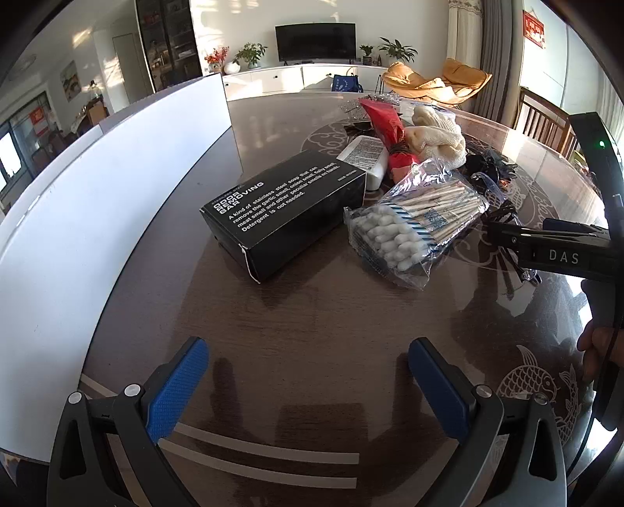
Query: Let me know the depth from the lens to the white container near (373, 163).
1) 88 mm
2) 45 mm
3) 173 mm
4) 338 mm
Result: 3
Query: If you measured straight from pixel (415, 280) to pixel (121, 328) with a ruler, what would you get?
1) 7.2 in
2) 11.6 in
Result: 1
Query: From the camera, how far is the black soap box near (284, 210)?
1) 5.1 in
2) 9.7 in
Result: 1
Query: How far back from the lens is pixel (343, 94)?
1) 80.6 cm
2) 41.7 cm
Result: 2
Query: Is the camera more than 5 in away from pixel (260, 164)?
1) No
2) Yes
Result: 2
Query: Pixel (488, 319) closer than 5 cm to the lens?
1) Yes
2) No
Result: 2
